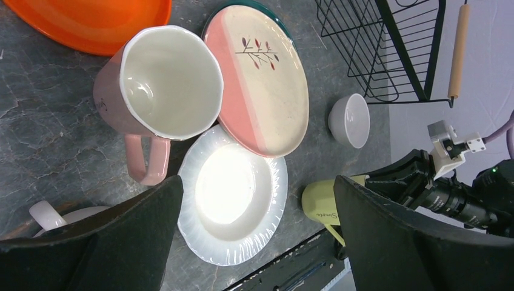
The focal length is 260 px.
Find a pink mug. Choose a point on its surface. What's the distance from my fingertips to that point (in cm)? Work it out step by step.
Where the fingertips would meet: at (257, 179), depth: about 14.9 cm
Pink mug: at (157, 90), depth: about 27.0 cm
Ahead = object depth - fingertip depth = 27.0 - 14.9 = 12.1 cm
Right of the fingertips: about -10.5 cm
Down from the fingertips: about -7.6 cm
Total distance = sqrt(ahead^2 + right^2 + down^2) = sqrt(12.1^2 + (-10.5)^2 + (-7.6)^2) = 17.7 cm
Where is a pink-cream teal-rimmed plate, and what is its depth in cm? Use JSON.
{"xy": [263, 118], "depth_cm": 35.5}
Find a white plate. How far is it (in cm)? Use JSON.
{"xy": [234, 180], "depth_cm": 36.1}
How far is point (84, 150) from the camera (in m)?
0.245
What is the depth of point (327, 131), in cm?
54.7
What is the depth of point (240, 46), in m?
0.340
